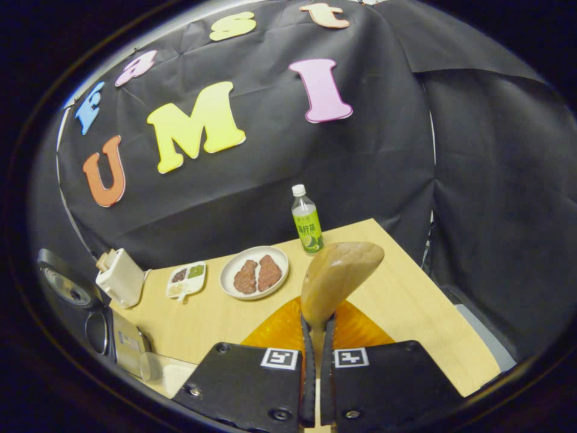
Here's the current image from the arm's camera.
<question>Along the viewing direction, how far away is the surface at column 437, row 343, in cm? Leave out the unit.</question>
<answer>17.6</answer>
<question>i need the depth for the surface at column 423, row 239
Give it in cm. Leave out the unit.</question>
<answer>82.4</answer>
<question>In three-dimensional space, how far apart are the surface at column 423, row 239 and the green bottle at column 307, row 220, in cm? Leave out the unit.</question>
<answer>76.0</answer>
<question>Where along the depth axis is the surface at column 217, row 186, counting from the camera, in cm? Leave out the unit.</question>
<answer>64.8</answer>
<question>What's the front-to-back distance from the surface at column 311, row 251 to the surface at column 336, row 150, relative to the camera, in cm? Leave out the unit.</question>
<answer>12.5</answer>
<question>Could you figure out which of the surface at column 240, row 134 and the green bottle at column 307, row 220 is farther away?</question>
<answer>surface at column 240, row 134</answer>
